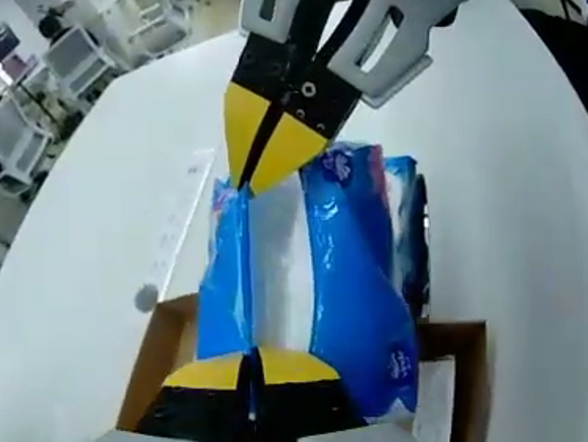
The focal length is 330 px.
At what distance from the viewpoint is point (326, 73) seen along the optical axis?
10.8cm

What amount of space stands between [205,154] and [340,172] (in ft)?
1.35

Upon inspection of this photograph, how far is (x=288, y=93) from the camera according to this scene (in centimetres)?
12.0

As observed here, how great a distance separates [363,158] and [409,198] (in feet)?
0.54

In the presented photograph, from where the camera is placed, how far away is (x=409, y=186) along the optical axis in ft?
0.99

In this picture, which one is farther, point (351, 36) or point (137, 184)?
point (137, 184)

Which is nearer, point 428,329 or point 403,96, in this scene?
point 428,329

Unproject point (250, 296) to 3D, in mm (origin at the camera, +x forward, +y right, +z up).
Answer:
(129, -17, -30)

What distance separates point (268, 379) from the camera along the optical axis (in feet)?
0.28

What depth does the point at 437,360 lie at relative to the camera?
0.20 meters

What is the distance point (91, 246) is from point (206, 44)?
0.60 metres

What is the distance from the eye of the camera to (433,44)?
1.528ft

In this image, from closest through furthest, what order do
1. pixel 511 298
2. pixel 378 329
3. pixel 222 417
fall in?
1. pixel 222 417
2. pixel 378 329
3. pixel 511 298

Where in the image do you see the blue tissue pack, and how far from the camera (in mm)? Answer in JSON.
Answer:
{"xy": [354, 288], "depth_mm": 125}

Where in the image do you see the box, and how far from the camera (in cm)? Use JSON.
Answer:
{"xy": [464, 383], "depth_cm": 19.7}

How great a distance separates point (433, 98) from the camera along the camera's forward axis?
0.41 meters

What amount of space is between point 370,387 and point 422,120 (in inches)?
14.67

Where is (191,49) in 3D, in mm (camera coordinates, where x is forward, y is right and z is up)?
(797, -271, 473)

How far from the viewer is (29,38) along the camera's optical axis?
3.90 m
